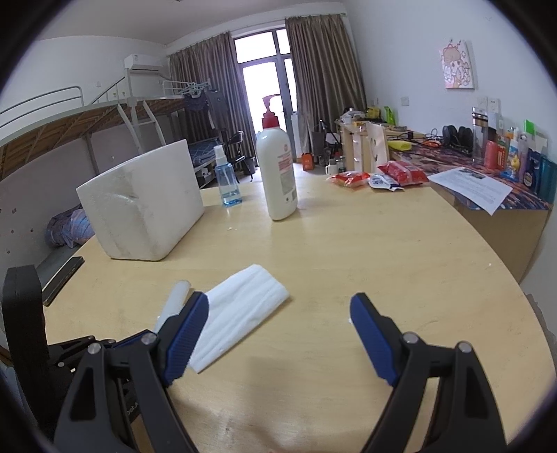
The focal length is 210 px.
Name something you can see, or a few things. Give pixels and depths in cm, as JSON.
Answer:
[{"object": "lotion bottle", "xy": [279, 167], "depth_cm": 30.3}]

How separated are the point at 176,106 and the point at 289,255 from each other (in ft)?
11.443

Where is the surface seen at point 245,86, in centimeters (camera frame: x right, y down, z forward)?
(-57.5, -261.6, 298.8)

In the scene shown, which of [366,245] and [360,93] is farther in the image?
[360,93]

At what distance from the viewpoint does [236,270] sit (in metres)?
0.257

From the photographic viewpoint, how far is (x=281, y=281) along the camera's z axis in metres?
0.229

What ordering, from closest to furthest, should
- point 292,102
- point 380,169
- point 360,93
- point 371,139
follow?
point 380,169
point 371,139
point 360,93
point 292,102

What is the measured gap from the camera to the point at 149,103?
69.27 inches

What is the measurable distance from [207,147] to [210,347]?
139.34 inches

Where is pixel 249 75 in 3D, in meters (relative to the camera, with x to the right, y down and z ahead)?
(-0.507, -2.830, 2.918)

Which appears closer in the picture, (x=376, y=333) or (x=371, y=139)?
(x=376, y=333)

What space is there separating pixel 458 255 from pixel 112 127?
3.470m

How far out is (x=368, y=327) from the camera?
8.0 cm

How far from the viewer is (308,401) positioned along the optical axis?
117mm

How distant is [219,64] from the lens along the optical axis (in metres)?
2.680

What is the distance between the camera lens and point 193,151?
307.2 centimetres

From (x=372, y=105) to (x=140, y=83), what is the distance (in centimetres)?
366.5

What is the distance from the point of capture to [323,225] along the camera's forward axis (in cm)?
31.2
